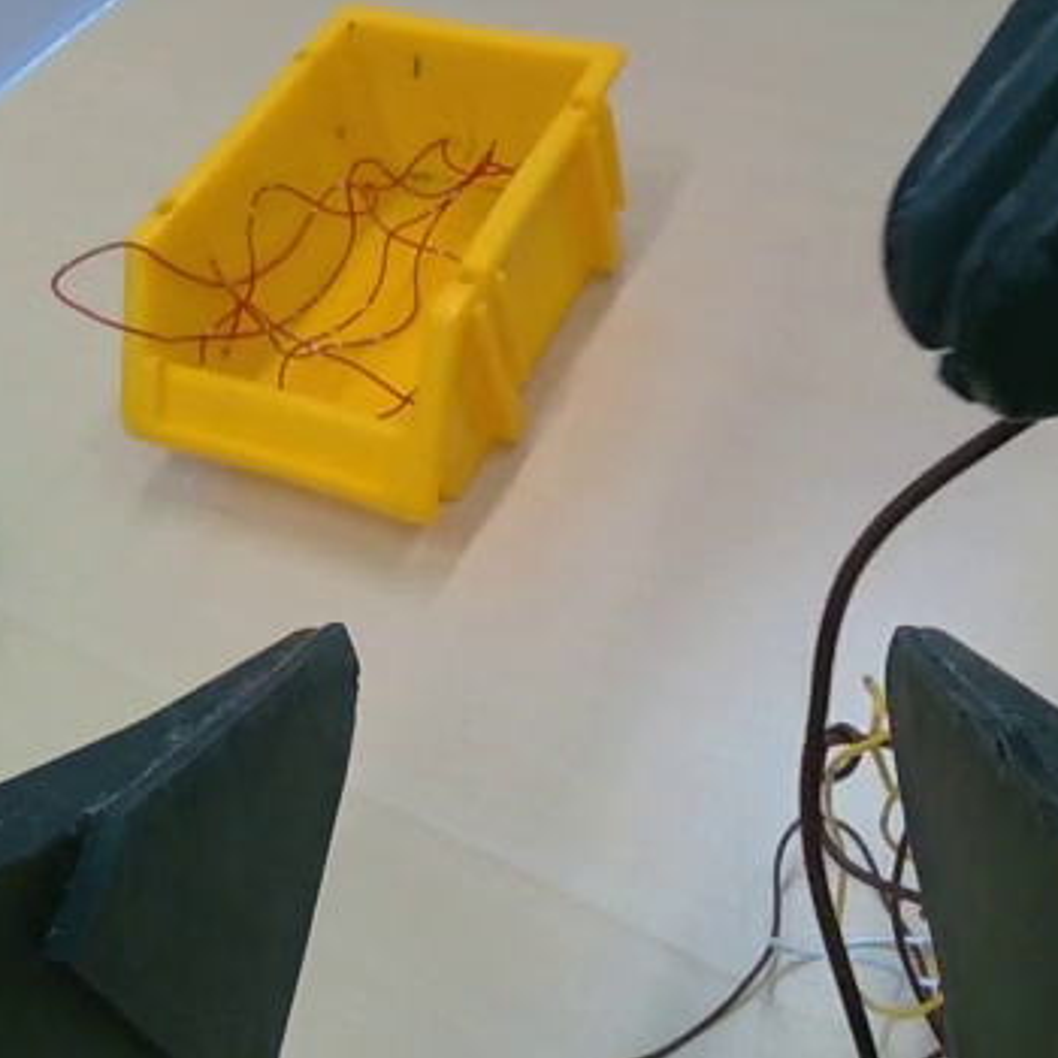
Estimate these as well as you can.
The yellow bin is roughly 13.7 cm across.
